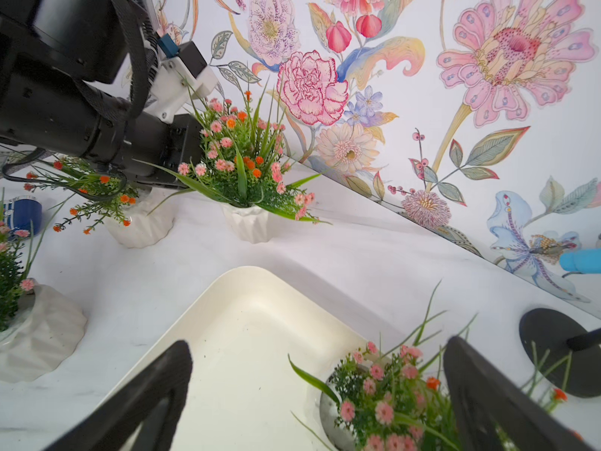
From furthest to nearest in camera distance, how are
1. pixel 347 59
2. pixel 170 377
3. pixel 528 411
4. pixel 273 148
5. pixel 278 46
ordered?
1. pixel 278 46
2. pixel 347 59
3. pixel 273 148
4. pixel 170 377
5. pixel 528 411

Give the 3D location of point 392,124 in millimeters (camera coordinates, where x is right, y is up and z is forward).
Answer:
(159, 163, 420)

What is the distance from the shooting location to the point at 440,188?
0.436 metres

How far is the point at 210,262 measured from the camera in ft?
1.385

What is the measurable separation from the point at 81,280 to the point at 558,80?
0.679 m

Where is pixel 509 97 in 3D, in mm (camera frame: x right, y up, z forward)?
(274, 157, 310)

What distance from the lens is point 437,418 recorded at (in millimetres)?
173

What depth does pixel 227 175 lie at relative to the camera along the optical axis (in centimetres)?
26.7

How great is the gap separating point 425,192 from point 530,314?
0.795ft

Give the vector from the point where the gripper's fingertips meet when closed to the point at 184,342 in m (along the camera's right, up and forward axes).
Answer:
(-0.050, 0.005, 0.004)

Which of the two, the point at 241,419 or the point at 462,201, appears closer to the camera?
the point at 241,419

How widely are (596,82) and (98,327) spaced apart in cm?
66.7

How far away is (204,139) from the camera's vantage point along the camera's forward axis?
0.249m

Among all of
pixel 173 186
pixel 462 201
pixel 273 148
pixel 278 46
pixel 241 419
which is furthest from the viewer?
pixel 278 46

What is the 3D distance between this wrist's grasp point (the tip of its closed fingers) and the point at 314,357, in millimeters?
274

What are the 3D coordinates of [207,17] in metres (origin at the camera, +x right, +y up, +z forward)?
(-0.189, 0.397, 0.512)

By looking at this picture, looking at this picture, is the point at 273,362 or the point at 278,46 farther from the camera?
the point at 278,46

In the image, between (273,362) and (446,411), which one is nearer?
(446,411)

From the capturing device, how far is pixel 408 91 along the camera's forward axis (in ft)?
1.233

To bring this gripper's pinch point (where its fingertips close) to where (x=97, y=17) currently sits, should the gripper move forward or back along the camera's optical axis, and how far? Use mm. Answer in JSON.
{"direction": "forward", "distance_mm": 56}

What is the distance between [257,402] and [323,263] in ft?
0.672

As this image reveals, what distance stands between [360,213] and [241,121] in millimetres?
312

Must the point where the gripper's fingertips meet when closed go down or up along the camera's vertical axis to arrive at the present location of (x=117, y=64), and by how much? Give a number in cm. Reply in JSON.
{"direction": "up", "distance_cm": 14.7}

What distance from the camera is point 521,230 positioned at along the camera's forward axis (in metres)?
0.399

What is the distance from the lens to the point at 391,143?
0.442m

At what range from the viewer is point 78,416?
11.83 inches

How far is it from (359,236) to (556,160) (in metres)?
0.296
